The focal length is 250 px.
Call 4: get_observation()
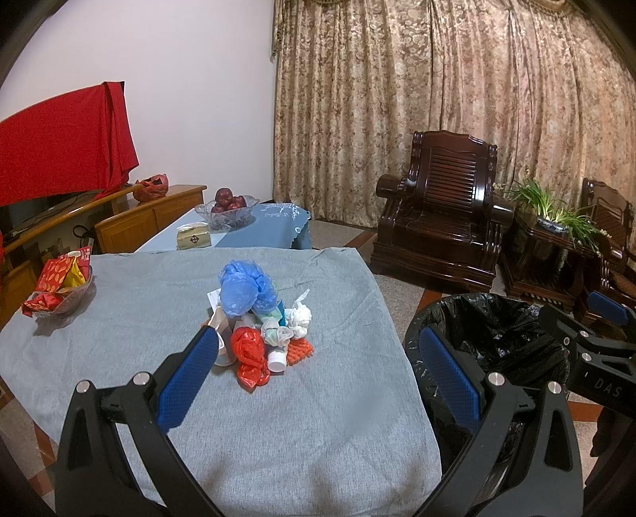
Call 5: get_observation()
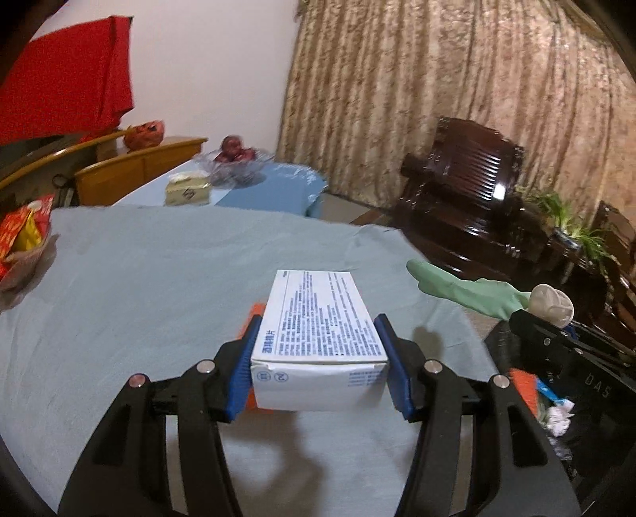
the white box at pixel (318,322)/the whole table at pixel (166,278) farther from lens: The whole table.
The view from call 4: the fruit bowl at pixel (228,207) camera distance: 35.1 inches.
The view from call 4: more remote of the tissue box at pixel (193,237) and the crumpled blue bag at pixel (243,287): The tissue box.
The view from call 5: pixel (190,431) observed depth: 1.8 inches.
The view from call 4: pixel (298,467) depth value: 8.0 inches.
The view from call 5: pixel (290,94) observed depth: 82.5 inches.
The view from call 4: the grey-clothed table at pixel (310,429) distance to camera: 10.0 inches.
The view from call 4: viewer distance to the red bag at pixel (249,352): 11.8 inches.
